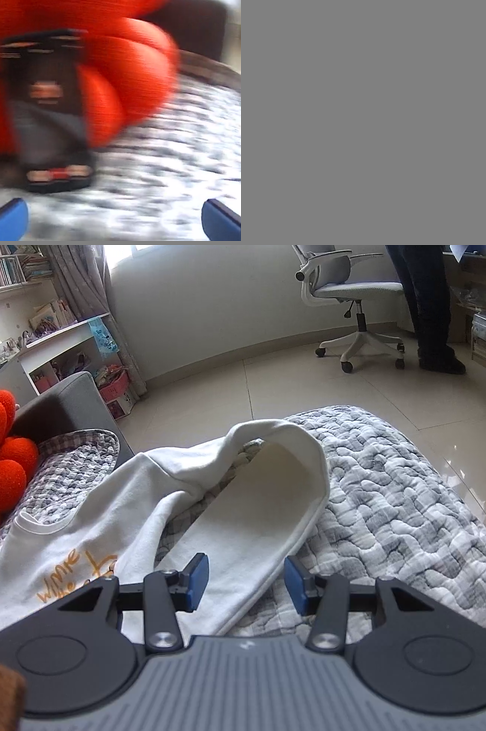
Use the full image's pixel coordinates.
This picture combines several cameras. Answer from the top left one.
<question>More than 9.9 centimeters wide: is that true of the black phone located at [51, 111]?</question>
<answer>no</answer>
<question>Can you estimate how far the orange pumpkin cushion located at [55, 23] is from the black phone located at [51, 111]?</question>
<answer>approx 8.4 centimeters</answer>
